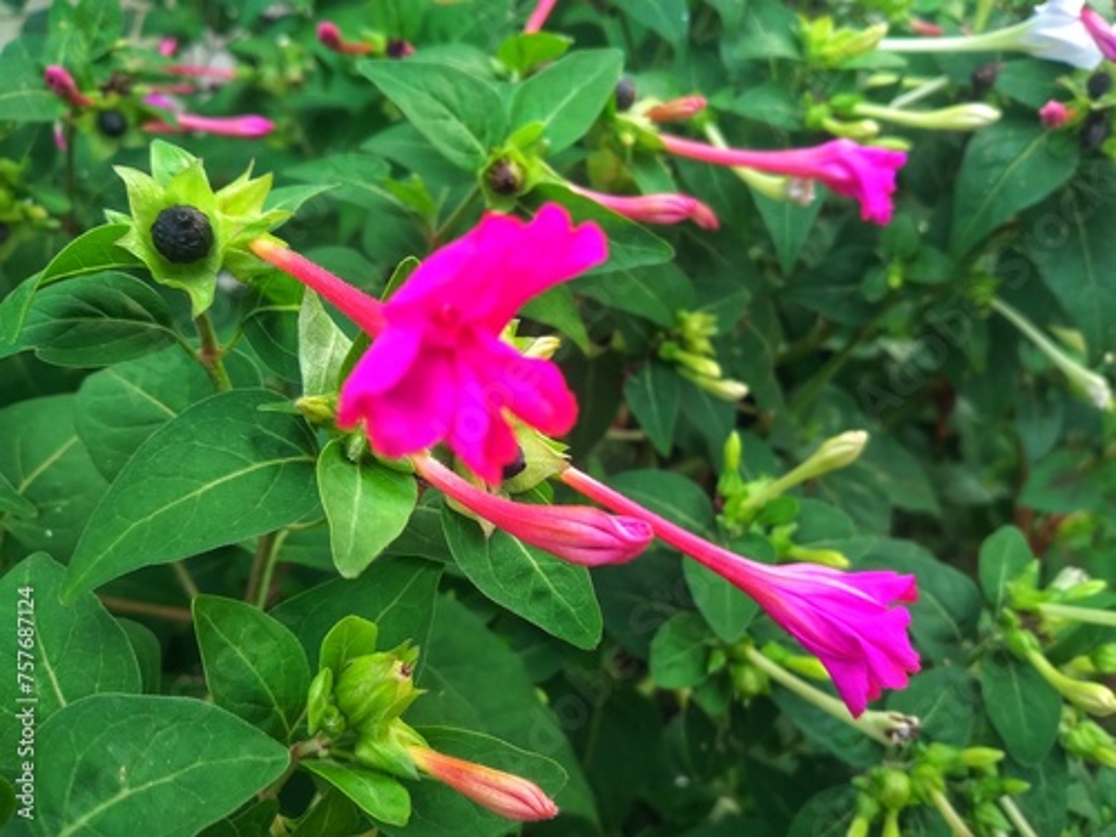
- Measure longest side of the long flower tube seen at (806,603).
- I'd say 4.6 centimeters.
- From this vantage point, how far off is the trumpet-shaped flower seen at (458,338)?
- The depth is 16.0 centimeters.
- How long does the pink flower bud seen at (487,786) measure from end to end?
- Maybe 1.7 centimeters.
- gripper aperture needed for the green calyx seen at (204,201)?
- Around 1.9 centimeters, I'd say.
